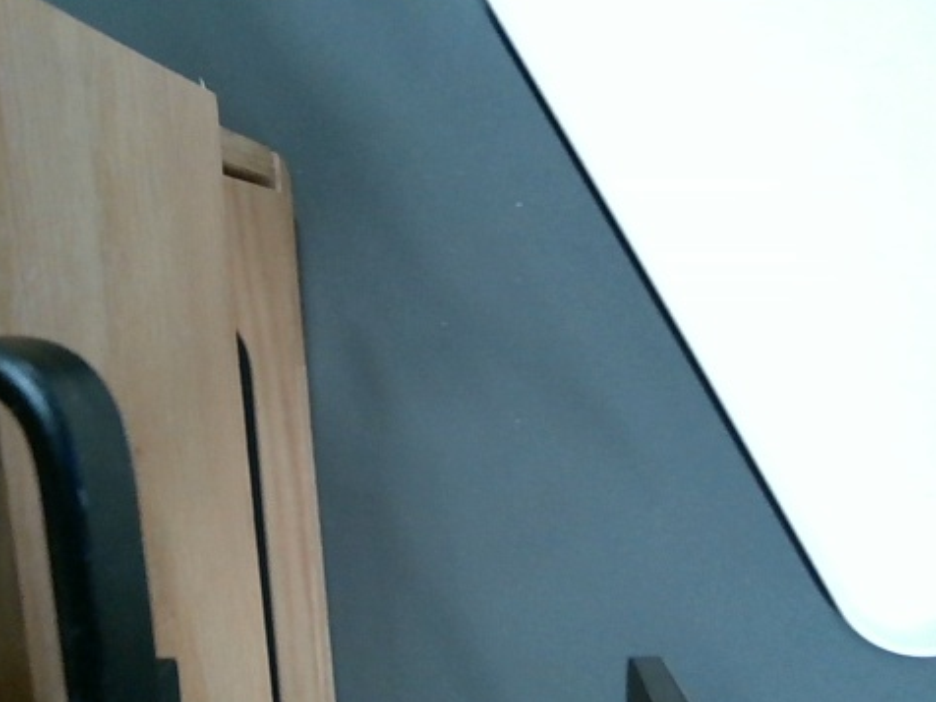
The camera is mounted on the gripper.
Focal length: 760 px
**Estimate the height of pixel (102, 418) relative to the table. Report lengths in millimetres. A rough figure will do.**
roughly 269 mm

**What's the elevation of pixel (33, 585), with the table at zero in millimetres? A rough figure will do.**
roughly 249 mm

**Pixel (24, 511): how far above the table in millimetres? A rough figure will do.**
roughly 248 mm

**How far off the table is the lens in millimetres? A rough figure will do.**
roughly 361 mm

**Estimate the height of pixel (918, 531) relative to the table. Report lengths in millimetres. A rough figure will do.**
roughly 0 mm

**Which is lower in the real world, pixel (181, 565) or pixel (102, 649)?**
pixel (181, 565)

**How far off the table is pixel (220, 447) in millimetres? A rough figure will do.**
roughly 171 mm

